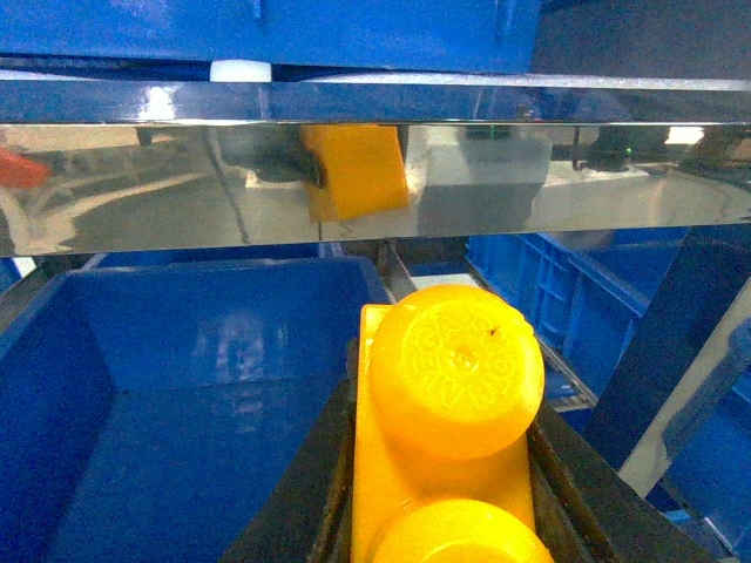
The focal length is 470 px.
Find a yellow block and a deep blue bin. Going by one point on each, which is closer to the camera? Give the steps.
Yellow block: at (452, 378), depth ≈ 7.0 cm
Deep blue bin: at (168, 463), depth ≈ 51.2 cm
Depths: 7.0 < 51.2
Answer: yellow block
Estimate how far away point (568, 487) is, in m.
0.072
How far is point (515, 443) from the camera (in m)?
0.076
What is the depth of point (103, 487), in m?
0.483
